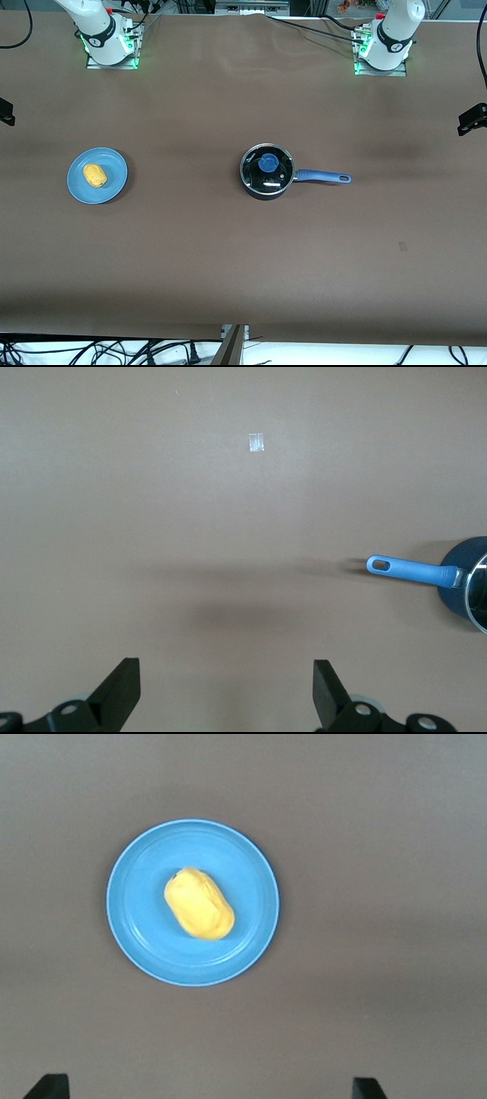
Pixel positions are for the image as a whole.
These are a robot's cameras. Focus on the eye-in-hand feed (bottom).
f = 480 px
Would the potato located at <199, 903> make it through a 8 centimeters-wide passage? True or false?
True

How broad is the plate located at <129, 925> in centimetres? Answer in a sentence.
The plate located at <129, 925> is roughly 20.1 centimeters across.

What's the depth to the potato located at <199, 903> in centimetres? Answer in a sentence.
Seen from the camera, the potato located at <199, 903> lies at a depth of 52.7 centimeters.

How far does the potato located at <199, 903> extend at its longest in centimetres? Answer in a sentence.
From one end to the other, the potato located at <199, 903> is roughly 8.8 centimeters.

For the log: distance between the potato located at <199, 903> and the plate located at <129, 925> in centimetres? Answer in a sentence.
The potato located at <199, 903> and the plate located at <129, 925> are 10.1 centimeters apart.

